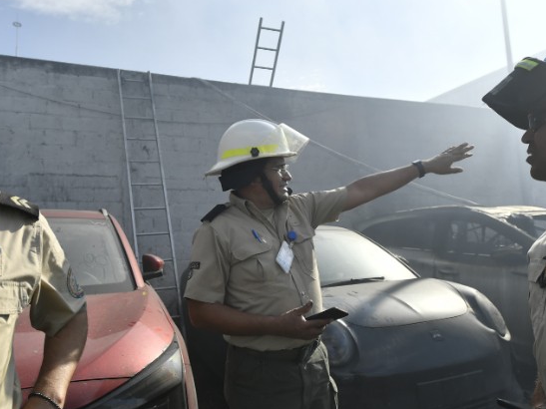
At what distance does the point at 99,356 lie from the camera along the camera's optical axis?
150 cm

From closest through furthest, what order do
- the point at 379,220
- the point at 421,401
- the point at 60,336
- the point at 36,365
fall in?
the point at 60,336 → the point at 36,365 → the point at 421,401 → the point at 379,220

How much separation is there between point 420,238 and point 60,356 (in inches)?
173

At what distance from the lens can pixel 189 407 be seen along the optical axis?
66.6 inches

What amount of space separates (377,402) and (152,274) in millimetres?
1506

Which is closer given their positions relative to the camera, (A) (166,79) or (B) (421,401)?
(B) (421,401)

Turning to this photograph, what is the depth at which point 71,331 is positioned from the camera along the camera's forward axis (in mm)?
1197

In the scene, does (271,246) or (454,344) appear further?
(454,344)

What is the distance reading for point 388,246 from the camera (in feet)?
17.4

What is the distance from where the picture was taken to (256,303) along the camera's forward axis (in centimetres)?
172

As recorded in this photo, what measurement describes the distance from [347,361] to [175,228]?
156 inches

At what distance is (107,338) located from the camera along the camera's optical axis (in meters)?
1.64

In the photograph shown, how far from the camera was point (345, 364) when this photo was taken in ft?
7.62

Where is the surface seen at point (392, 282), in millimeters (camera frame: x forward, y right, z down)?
(3170, 861, 568)

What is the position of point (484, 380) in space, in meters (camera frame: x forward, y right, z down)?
(2.47, 1.17, 0.98)

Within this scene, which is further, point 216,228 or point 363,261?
point 363,261

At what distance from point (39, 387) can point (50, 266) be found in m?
0.32

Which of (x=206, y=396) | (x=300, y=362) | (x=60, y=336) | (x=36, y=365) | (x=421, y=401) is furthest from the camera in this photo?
(x=206, y=396)

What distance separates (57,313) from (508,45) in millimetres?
12736

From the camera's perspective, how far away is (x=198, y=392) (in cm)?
327

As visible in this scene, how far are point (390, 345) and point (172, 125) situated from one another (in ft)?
15.3

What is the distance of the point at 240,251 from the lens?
1.73 m

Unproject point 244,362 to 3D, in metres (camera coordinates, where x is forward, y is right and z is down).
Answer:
(1.72, -0.12, 0.64)
